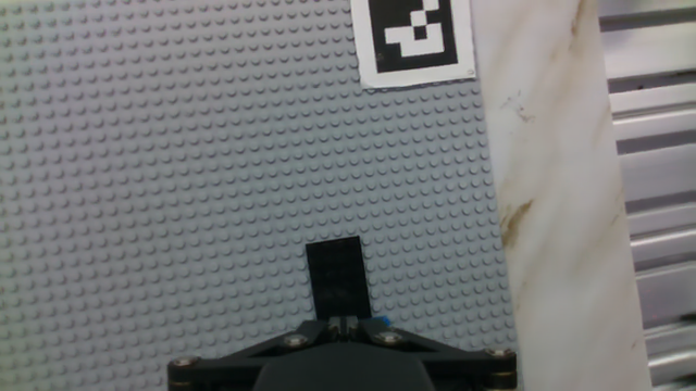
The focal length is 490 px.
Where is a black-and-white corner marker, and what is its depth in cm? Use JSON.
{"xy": [414, 43], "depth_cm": 29.1}
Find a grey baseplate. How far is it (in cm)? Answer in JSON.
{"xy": [203, 152], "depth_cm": 27.5}
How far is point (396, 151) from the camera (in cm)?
29.2
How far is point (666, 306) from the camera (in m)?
0.323
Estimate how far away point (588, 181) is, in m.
0.312
